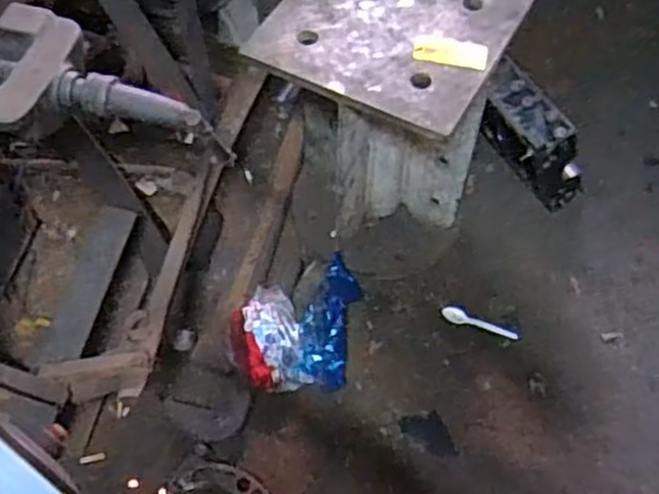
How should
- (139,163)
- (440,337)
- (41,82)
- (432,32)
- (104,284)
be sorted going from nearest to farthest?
1. (41,82)
2. (432,32)
3. (104,284)
4. (440,337)
5. (139,163)

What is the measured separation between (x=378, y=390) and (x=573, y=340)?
0.390 metres

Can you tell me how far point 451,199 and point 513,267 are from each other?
195 mm

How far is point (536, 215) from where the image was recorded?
158.9 centimetres

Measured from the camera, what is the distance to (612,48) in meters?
1.933

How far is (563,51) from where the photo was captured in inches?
76.12

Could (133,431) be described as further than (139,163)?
No

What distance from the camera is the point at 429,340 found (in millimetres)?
1486

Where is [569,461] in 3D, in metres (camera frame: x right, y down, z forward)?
(0.422, 0.378, 1.320)

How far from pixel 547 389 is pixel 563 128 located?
0.483 metres

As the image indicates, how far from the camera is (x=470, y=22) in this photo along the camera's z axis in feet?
3.970

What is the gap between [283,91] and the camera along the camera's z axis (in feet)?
5.938

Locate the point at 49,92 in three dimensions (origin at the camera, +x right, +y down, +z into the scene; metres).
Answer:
(-0.304, -0.168, 0.813)

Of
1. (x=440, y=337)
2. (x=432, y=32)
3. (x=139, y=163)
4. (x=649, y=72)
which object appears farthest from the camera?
(x=649, y=72)

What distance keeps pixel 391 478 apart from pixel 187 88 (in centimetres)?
83.6

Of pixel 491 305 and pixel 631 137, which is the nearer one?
pixel 491 305

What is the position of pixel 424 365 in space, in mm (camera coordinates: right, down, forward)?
(184, 230, 1452)

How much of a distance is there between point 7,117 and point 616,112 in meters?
1.428

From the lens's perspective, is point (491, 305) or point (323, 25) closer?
point (323, 25)

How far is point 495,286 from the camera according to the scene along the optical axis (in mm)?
1525

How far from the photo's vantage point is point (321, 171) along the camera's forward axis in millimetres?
1663

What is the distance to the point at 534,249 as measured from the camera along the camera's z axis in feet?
5.093

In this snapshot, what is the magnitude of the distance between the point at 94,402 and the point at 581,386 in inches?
36.31
